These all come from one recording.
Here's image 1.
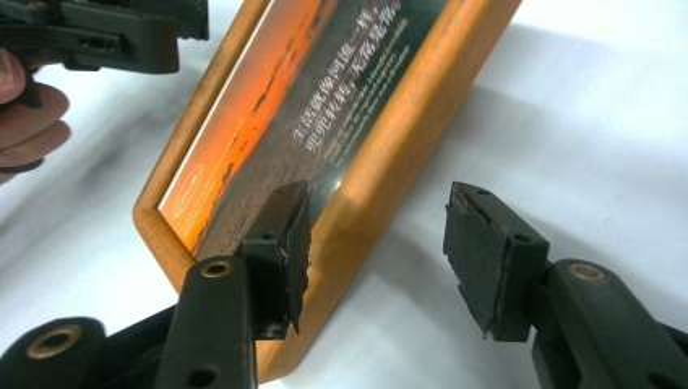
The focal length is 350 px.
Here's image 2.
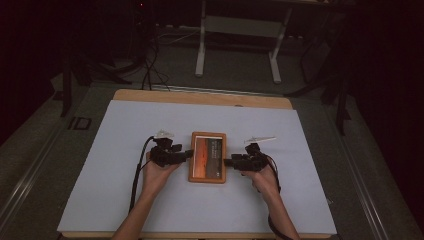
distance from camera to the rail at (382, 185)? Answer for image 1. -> Its depth is about 0.114 meters.
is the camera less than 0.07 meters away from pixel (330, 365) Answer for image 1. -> No
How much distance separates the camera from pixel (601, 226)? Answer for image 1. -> 0.117 meters, roughly.
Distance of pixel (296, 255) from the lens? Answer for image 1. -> About 0.080 meters.
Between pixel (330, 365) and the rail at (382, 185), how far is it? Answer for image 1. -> My estimate is 0.071 meters.
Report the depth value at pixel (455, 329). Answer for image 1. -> 0.120 meters, roughly.
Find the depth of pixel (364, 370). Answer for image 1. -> Roughly 0.125 meters.
